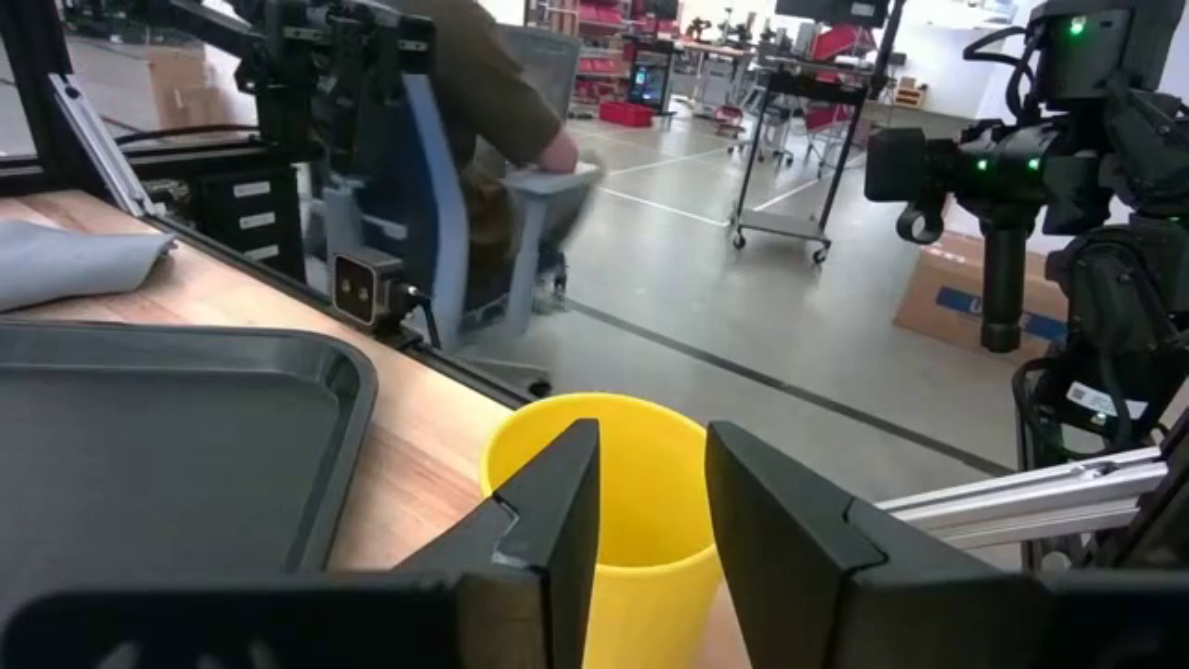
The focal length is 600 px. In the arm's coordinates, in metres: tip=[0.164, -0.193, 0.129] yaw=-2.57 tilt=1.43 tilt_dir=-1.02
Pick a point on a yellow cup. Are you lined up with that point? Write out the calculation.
Yellow cup: at (658, 573)
Spot straight below the gripper: below the image
Error right in the image ≈ 0.018 m
Error up in the image ≈ 0.031 m
Image right, in the arm's axes = (cos(yaw), sin(yaw)) = (cos(-2.57), sin(-2.57)) = (-0.841, -0.541)
Image up, in the arm's axes = (-sin(yaw), cos(yaw)) = (0.541, -0.841)
Move = error right × image right + error up × image up = 0.018 × (-0.841, -0.541) + 0.031 × (0.541, -0.841) = (0.002, -0.036) m
Goal = tip + move = (0.164, -0.193) + (0.002, -0.036) = (0.166, -0.229) m
Length of the move = √(0.002² + (-0.036)²) = 0.036 m
Lined up (within 0.02 m)? 0.036 ≥ 0.02, so no
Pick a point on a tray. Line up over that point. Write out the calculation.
Tray: at (182, 428)
Spot straight below the gripper: below the image
Error right in the image ≈ -0.201 m
Error up in the image ≈ 0.157 m
Image right, in the arm's axes = (cos(yaw), sin(yaw)) = (cos(-2.57), sin(-2.57)) = (-0.841, -0.541)
Image up, in the arm's axes = (-sin(yaw), cos(yaw)) = (0.541, -0.841)
Move = error right × image right + error up × image up = -0.201 × (-0.841, -0.541) + 0.157 × (0.541, -0.841) = (0.254, -0.023) m
Goal = tip + move = (0.164, -0.193) + (0.254, -0.023) = (0.418, -0.216) m
Length of the move = √(0.254² + (-0.023)²) = 0.255 m
Lined up before moving (within 0.02 m)? 0.255 ≥ 0.02, so no
